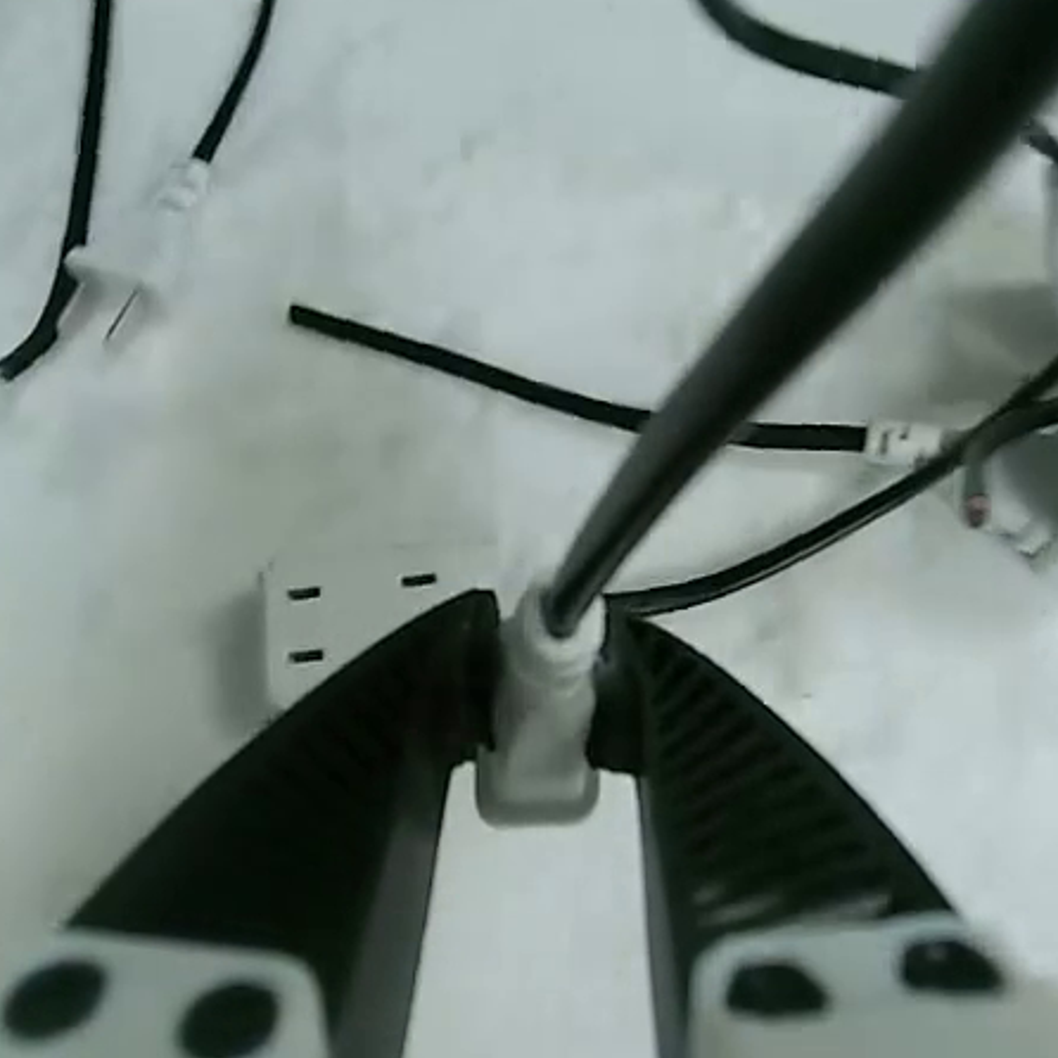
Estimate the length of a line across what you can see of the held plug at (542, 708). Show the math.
Actual span ≈ 1.2 cm
Edges: (494, 706), (594, 711)
Apparent span = √((594 − 494)² + (711 − 706)²) = 100 px
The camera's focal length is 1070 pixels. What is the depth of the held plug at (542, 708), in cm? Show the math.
Depth = focal length × actual span ÷ apparent span = 1070 × 1.2 ÷ 100 = 12.8 cm
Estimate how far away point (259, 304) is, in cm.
24.9
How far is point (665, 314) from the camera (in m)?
0.244
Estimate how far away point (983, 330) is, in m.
0.239
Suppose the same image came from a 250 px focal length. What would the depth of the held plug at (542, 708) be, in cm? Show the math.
Depth = focal length × actual span ÷ apparent span = 250 × 1.2 ÷ 100 = 3.0 cm
